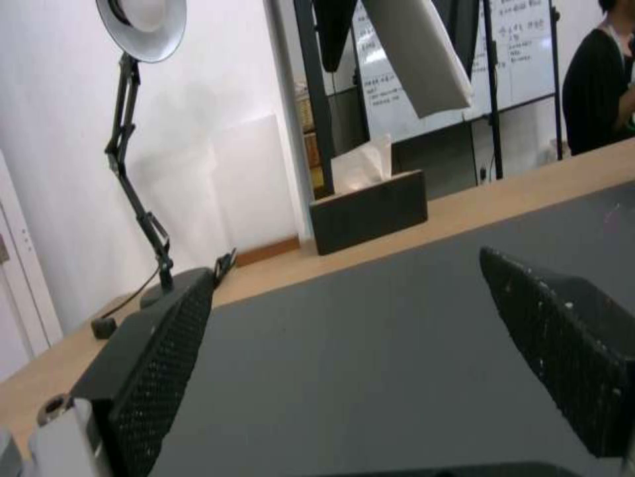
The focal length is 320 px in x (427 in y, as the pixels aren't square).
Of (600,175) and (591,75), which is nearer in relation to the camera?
(600,175)

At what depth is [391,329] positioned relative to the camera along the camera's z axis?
0.321 metres

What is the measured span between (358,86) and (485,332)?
89.41 inches

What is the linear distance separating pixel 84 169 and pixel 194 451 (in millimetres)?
773

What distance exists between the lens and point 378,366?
281 millimetres

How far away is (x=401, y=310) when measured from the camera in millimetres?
344

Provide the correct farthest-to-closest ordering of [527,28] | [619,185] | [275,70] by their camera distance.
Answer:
[527,28], [275,70], [619,185]

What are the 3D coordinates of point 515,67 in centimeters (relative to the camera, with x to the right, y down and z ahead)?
(142.9, -92.3, 231.6)

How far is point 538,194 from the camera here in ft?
1.971

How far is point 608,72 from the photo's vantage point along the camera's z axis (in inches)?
59.59

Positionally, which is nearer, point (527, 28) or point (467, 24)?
point (467, 24)

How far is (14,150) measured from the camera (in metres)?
0.777

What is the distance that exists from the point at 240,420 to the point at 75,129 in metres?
0.795

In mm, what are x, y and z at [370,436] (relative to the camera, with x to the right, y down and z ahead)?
(36, 103, 224)

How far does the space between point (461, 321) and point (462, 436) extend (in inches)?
4.50

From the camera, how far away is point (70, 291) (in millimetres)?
862

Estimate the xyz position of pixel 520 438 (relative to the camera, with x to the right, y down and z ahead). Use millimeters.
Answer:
(127, 94, 200)

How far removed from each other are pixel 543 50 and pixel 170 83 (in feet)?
8.468

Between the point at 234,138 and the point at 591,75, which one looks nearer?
the point at 234,138

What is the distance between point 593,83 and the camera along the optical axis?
5.107 ft

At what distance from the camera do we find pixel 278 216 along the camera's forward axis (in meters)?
0.800

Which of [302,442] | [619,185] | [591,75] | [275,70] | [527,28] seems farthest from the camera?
[527,28]

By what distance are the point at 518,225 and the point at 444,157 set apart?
8.371 feet
